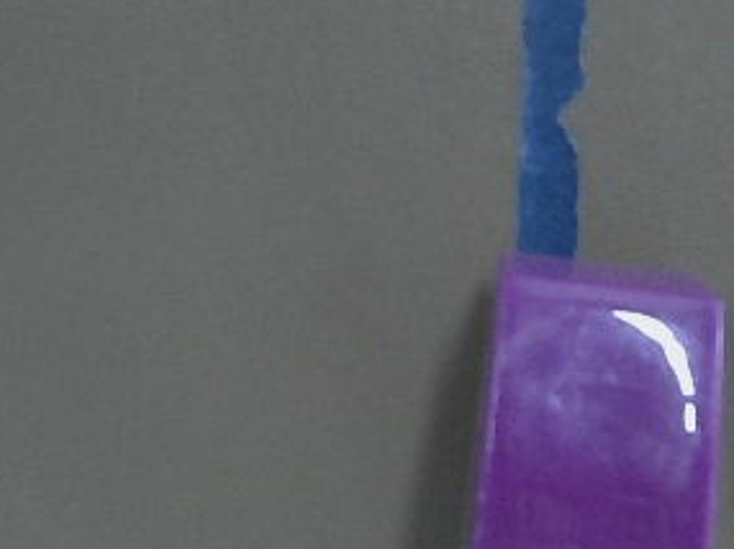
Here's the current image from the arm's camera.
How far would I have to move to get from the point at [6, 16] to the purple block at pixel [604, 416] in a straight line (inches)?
About 4.5 inches apart.

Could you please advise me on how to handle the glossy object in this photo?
Grip it gently but firmly by its opposite sides, as its smooth surface may be slippery.

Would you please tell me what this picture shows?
It shows a shiny purple block-like object at the end of a blue strip with an uneven edge, on a plain grey surface.

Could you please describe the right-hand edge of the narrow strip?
Jagged and uneven, as if torn

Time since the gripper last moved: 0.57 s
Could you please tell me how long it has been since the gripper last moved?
0.57 s

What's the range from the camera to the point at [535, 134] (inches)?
Depth: 7.3 inches.

